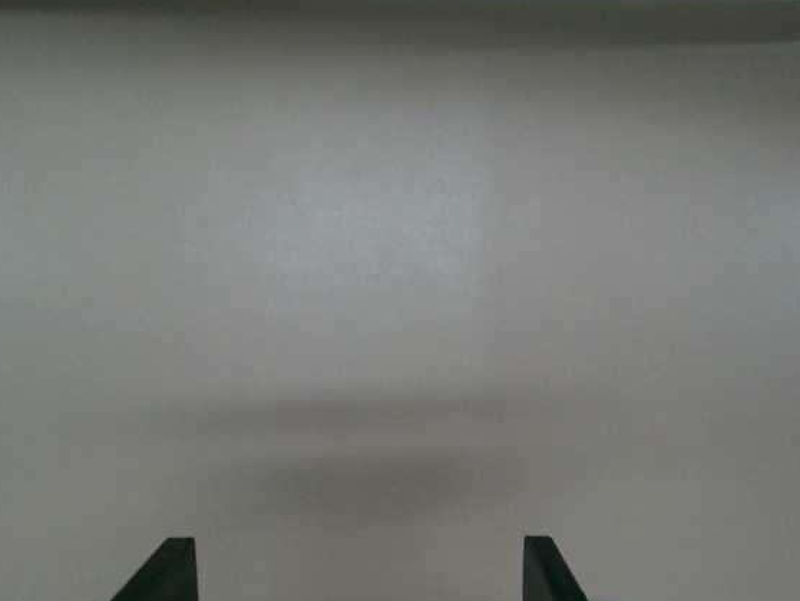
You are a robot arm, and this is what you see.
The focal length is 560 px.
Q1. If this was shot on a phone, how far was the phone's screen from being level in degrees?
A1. 3 deg

